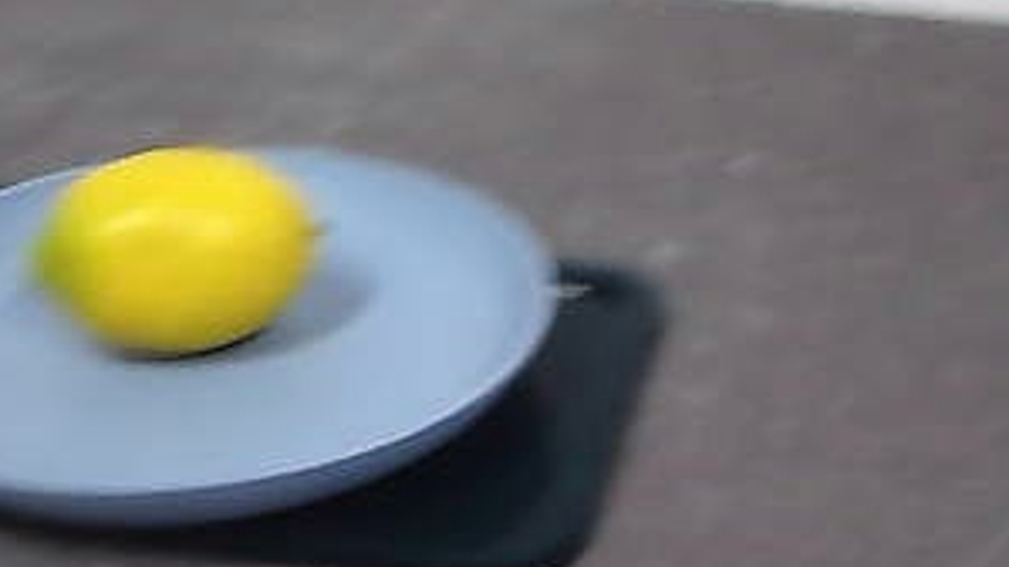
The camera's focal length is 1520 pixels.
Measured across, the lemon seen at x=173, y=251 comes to 2.9 inches.
